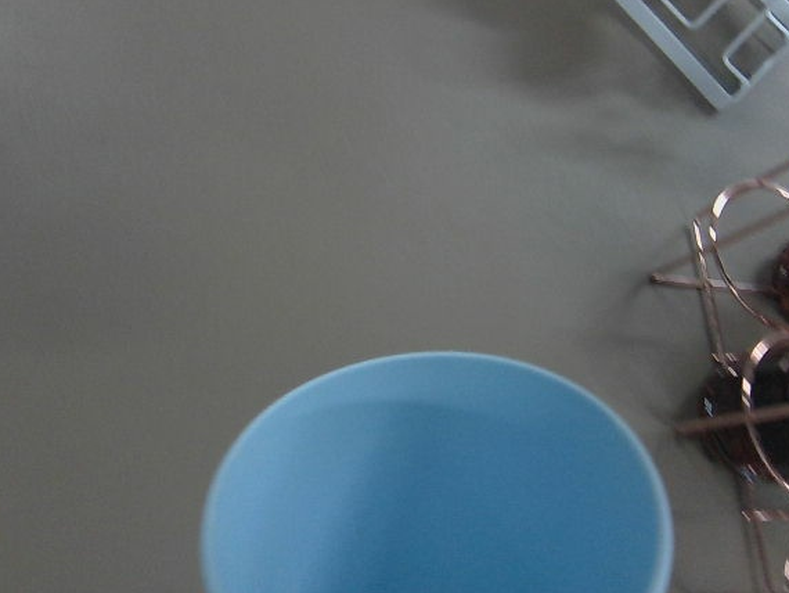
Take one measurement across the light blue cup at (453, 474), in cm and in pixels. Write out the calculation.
Physical span: about 9.9 cm
Edge pixels: (216, 474), (656, 474)
Apparent span = 656 - 216 = 440 px
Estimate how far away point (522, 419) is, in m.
0.157
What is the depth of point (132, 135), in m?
0.357
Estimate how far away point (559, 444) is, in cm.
15.6
